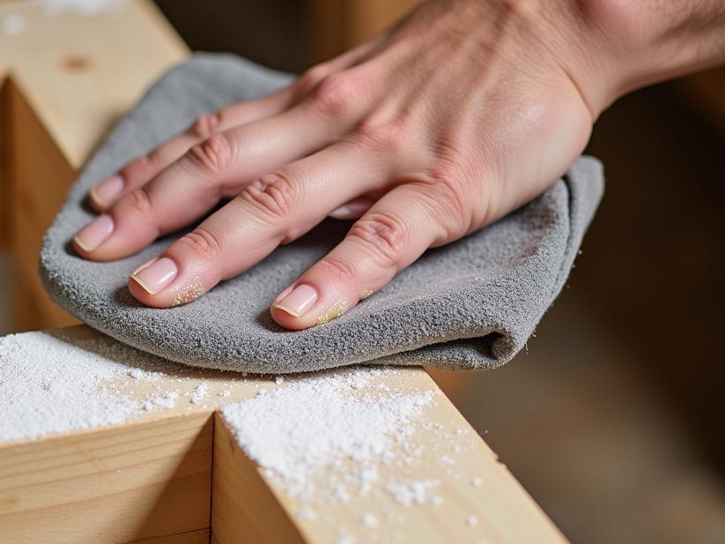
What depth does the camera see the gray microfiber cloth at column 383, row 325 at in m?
Around 0.584 metres
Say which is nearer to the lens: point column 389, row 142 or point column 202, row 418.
Point column 202, row 418
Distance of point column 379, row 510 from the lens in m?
Around 0.536 metres
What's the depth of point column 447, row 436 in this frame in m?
Around 0.563 metres
